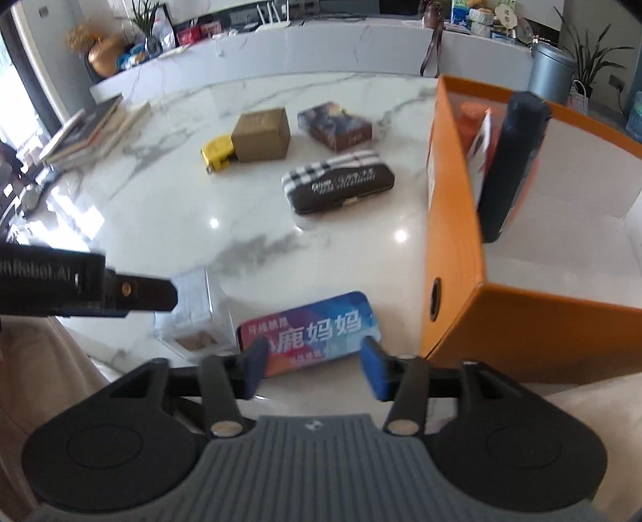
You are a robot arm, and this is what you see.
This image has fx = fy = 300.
How far away from the viewer does the surface at (x=297, y=19) sit?
Answer:
About 1.325 meters.
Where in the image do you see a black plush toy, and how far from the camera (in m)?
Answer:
Not in view.
Locate a long white counter and estimate the distance from the camera (m).
Answer:
(x=321, y=43), 1.320 meters
Report the depth value at the flat colourful tin at (x=309, y=331).
Answer:
About 0.197 meters.
What's the camera depth reading for the surface at (x=373, y=58)?
Answer:
About 1.343 meters.
